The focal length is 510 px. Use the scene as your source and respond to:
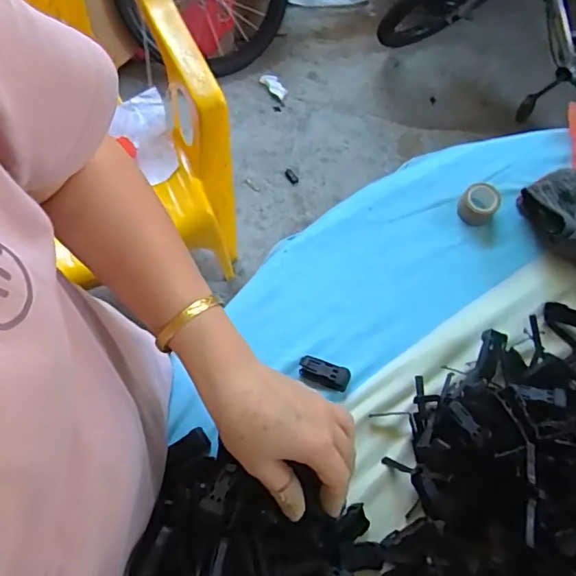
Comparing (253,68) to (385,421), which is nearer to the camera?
(385,421)

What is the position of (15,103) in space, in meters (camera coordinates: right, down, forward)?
(-0.114, -0.077, 0.214)

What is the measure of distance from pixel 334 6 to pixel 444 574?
6.078 ft

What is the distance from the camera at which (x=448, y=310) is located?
518mm

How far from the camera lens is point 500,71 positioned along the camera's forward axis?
1.84 m

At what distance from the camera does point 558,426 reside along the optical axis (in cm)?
43.3

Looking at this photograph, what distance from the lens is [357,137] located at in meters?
1.61

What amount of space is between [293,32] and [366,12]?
0.879ft

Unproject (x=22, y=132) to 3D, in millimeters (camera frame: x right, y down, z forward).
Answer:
(-116, -68, 223)

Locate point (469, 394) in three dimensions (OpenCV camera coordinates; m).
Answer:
(0.158, 0.093, 0.445)

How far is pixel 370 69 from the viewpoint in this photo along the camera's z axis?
1713 mm

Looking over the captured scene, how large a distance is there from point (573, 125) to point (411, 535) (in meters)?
0.47

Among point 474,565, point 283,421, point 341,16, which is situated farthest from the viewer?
point 341,16

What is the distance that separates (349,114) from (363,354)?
4.257 ft

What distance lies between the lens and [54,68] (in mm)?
245

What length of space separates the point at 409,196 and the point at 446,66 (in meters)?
1.36

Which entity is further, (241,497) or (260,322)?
(260,322)

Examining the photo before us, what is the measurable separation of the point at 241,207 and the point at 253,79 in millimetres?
446

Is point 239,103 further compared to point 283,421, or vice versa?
point 239,103

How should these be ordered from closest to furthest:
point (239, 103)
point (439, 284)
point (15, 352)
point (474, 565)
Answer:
1. point (15, 352)
2. point (474, 565)
3. point (439, 284)
4. point (239, 103)

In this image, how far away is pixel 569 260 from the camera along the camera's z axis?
1.746ft

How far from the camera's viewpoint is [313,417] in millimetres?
339

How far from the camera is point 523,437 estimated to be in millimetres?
413
